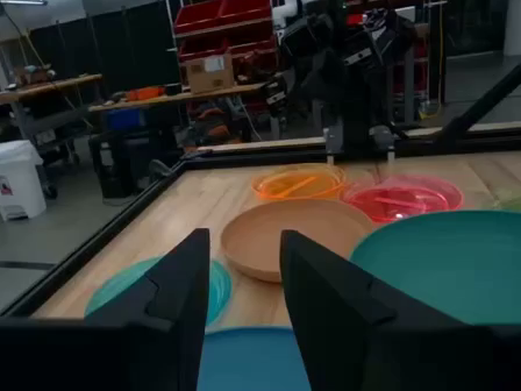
Q1. vertical distance from gripper axis to the blue plate at 251,357 (gripper frame) (centimeters)?
A1. Down 18.5 cm.

Q2. How far in front of the tool tip does the teal plate at 489,263 sit along the tool axis, ignoring sideways offset (centimeters)?
A2. 22.6 cm.

Q3. Would the hand remain short of the blue plate at 251,357 following a 30 cm forward move along its axis?
A3. No.

Q4. From the wrist camera's point of view, how high or low is the teal plate at 489,263 relative to the gripper's aim (centimeters)?
A4. Down 14.4 cm.

Q5. Sideways move to line up with the teal plate at 489,263, please. Answer in centimeters.
A5. Right 25.9 cm.

Q6. Does reaching the blue plate at 251,357 mean moving the hand left or right?
A6. Right.

